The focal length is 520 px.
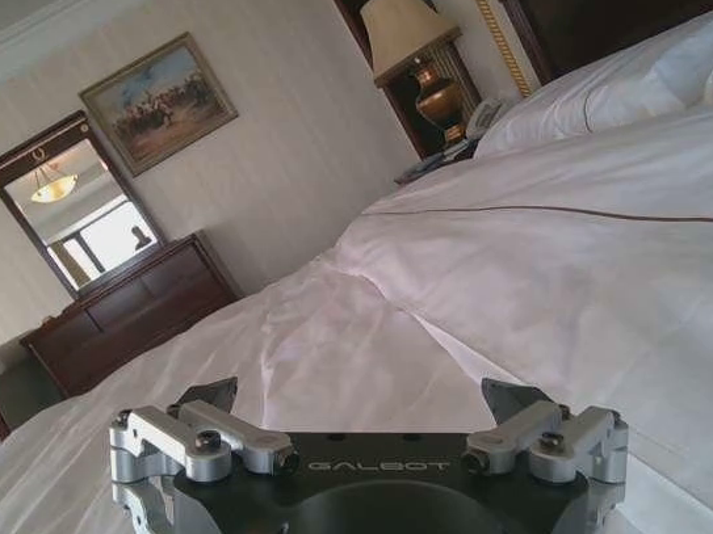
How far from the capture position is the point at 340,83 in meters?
3.437

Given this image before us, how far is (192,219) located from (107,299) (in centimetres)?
77.6

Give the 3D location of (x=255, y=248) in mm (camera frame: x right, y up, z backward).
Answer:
(-683, 124, -3454)

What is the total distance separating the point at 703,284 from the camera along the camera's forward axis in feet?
1.012

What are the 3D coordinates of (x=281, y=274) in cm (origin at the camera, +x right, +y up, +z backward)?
(-51.3, -5.4, -350.7)

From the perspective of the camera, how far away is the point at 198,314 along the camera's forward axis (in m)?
2.967

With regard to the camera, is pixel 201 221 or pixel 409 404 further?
pixel 201 221

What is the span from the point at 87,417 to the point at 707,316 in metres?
1.222

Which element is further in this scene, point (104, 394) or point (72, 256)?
point (72, 256)

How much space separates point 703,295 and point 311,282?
1.033 meters

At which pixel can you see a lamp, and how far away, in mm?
[411,47], 2103 mm

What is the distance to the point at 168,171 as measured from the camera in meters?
3.282

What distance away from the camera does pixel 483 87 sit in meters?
2.353

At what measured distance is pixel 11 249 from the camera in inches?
123.33

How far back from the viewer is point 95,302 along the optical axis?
9.336ft

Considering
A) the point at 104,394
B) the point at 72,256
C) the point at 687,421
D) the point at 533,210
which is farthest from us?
the point at 72,256

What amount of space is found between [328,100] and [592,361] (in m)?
3.337

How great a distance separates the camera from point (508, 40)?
1.986 metres
